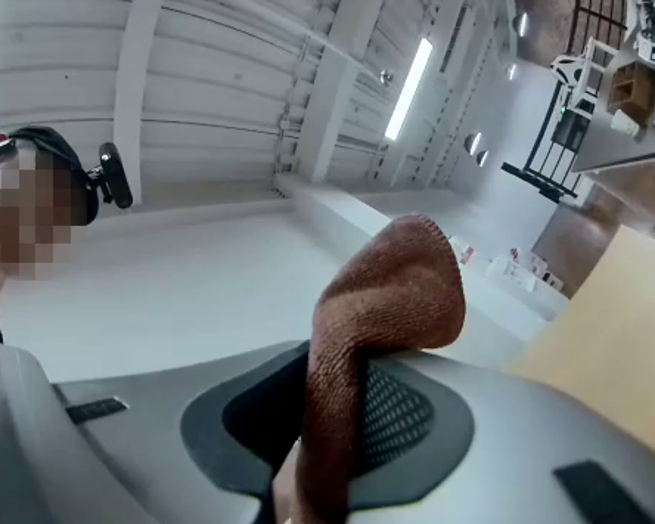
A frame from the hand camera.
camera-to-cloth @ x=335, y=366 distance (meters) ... 0.087
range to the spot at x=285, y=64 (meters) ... 1.318
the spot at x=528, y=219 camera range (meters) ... 3.560
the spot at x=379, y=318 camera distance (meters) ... 0.088
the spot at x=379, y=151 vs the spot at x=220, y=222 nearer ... spot at x=220, y=222
